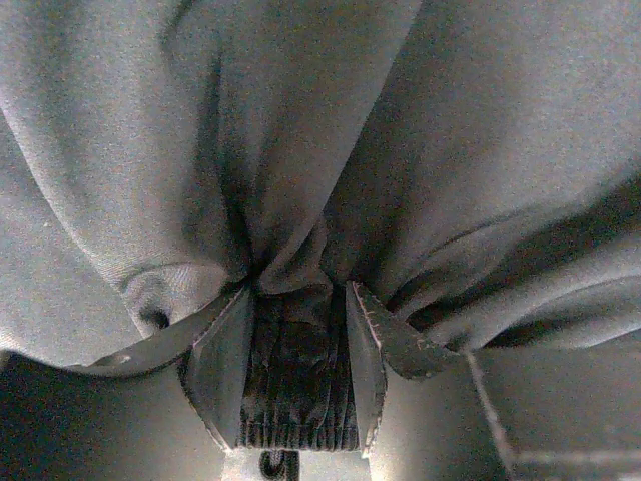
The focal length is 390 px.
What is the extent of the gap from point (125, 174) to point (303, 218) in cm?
5.2

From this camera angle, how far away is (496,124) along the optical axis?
0.108 m

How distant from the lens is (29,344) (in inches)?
6.02

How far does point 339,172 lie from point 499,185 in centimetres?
4.7

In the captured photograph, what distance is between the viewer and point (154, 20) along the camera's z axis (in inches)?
3.54

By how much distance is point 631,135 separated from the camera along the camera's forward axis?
0.109 metres

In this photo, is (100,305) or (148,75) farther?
(100,305)

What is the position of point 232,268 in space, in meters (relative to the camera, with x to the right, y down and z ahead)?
(-0.026, 0.008, 0.127)

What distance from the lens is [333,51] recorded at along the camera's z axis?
9.8cm

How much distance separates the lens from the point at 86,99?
101 millimetres

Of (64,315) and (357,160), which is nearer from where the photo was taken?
(357,160)

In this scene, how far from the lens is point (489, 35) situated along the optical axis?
0.098 meters

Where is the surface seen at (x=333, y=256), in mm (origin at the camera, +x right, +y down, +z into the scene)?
(7, 4, 134)

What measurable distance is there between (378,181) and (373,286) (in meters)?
0.038

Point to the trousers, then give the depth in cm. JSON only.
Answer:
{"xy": [298, 376], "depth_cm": 13.3}

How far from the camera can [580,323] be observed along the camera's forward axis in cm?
14.6

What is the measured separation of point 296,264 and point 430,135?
0.057 m

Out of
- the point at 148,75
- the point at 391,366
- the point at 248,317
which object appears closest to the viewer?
the point at 391,366
